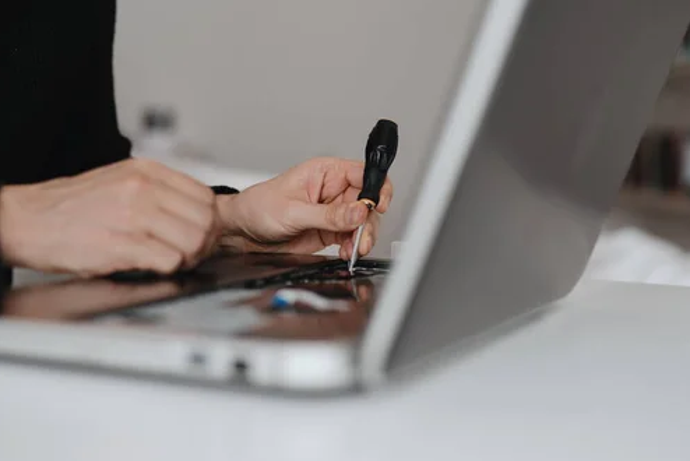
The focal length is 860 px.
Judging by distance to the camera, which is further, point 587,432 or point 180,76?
point 180,76

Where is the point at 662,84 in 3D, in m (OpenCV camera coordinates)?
(0.26, -0.12, 0.72)

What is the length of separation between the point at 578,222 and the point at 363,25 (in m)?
2.37

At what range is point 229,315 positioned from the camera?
472 mm

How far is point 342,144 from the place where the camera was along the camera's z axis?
298cm

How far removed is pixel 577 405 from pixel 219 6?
2723 millimetres

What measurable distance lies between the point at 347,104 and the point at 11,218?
7.76 ft

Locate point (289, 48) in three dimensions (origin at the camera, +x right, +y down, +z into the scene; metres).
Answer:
(-0.19, -0.62, 2.96)

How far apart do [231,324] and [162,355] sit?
0.15 feet

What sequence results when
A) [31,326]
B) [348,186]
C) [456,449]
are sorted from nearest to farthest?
[456,449], [31,326], [348,186]

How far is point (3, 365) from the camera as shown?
0.47m

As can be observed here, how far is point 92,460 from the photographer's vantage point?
325 mm

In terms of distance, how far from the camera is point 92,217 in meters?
0.60

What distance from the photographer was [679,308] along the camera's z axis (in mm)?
750

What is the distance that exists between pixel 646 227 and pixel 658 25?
3.02m

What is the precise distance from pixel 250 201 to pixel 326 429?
533 mm

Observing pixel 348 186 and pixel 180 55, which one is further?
pixel 180 55

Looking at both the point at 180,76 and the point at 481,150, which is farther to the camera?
the point at 180,76

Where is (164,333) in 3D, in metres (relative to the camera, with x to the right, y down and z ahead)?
(-0.09, 0.05, 0.42)

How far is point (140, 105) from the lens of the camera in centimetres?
297

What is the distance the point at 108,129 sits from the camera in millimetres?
1221

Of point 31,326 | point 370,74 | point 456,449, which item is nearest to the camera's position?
point 456,449

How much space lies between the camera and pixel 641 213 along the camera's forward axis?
136 inches
